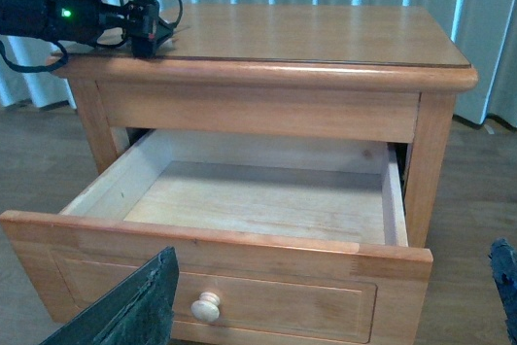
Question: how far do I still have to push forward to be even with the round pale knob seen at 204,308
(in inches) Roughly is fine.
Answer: 6 inches forward.

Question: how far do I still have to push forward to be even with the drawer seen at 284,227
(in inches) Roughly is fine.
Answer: 12 inches forward.

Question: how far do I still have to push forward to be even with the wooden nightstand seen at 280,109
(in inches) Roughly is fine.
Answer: 13 inches forward.

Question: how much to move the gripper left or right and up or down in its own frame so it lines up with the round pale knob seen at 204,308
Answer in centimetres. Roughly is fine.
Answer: The sideways and vertical offset from the gripper's axis to the round pale knob seen at 204,308 is 9 centimetres to the left and 20 centimetres down.

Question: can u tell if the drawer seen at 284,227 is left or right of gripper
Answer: That's left.

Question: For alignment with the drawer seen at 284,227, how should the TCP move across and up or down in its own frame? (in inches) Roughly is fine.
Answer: In the gripper's frame, pointing the fingers straight at the drawer seen at 284,227 calls for a shift of 1 inch to the left and 9 inches down.

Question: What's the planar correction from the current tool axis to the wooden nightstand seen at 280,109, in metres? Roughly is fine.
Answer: Move 0.03 metres to the left and 0.09 metres down.

